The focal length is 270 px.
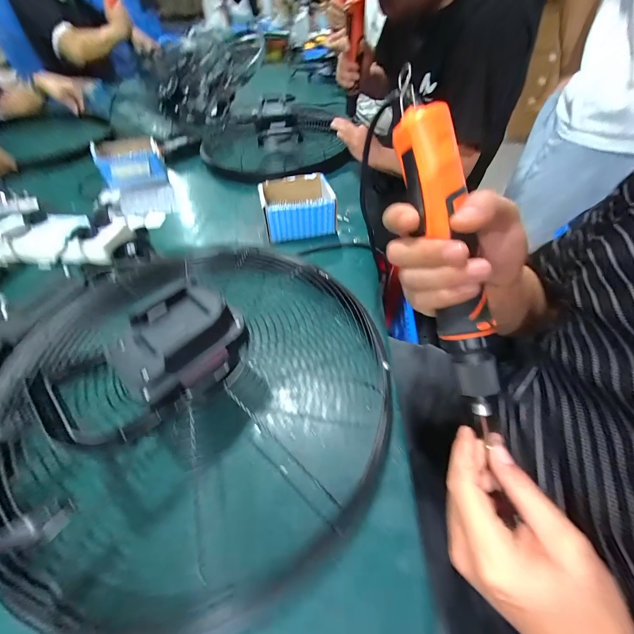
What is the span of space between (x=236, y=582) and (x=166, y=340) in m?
0.219

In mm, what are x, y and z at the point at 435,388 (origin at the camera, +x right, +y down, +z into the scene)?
(200, 121, 454)

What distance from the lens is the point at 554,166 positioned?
0.637 metres

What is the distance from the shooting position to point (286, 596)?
0.225 meters

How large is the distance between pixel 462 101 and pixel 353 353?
57.6cm

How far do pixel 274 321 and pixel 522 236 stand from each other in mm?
312

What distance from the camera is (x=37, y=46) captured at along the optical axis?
4.324ft

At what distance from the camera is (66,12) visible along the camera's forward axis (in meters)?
1.236

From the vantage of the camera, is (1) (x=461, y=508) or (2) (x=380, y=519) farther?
(2) (x=380, y=519)

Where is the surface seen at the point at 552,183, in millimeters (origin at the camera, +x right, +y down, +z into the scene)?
(574, -325, 654)

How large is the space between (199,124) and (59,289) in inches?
29.70

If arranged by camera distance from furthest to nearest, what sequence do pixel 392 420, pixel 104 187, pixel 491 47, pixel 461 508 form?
pixel 104 187 > pixel 491 47 > pixel 392 420 > pixel 461 508

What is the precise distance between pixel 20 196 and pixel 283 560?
865mm

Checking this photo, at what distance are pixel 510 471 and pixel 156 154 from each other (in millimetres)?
902

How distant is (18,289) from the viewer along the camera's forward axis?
17.13 inches

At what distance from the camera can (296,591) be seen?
0.746 feet

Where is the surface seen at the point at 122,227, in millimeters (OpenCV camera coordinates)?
(-374, -172, 515)

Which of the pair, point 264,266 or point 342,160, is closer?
point 264,266

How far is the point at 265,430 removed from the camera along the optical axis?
0.308 m

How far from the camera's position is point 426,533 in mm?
368

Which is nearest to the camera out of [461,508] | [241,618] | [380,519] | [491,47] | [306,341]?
[461,508]

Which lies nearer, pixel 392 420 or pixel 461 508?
pixel 461 508

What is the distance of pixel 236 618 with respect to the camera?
0.213 m
